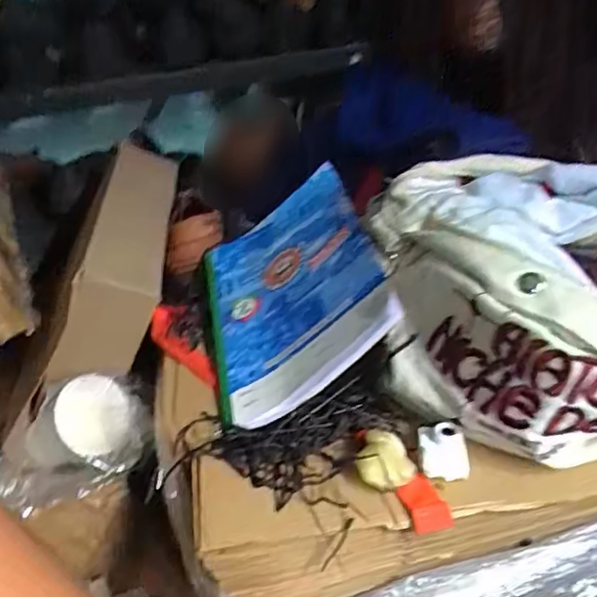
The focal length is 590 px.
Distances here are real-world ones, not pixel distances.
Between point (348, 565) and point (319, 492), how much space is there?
0.049m

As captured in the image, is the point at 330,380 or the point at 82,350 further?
the point at 82,350

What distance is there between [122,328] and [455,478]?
33.4 cm

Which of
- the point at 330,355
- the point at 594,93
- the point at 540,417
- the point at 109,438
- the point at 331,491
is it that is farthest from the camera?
the point at 594,93

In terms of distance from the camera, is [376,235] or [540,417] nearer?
[540,417]

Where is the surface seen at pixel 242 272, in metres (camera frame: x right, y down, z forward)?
(-0.056, -0.026, 0.588)

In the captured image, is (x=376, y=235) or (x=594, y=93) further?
(x=594, y=93)

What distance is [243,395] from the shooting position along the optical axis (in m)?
0.468

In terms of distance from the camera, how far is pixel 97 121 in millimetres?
916

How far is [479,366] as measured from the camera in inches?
15.37

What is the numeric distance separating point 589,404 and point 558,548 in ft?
0.366

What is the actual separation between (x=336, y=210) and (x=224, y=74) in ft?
1.362

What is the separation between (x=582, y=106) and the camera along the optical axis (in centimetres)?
77.9

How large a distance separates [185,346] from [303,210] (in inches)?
7.08

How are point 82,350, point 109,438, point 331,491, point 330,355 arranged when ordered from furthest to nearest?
1. point 82,350
2. point 109,438
3. point 330,355
4. point 331,491

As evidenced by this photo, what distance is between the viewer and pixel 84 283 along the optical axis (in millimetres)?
534

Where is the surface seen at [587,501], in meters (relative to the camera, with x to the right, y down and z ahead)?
(0.199, 0.140, 0.410)

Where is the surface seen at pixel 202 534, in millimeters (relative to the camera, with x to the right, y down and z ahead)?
(-63, 157, 394)

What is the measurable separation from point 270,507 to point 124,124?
724 millimetres

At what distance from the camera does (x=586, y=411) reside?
34.6 centimetres

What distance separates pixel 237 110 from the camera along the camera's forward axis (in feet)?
3.295

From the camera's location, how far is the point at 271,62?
2.859 ft

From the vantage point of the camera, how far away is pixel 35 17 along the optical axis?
2.747 ft
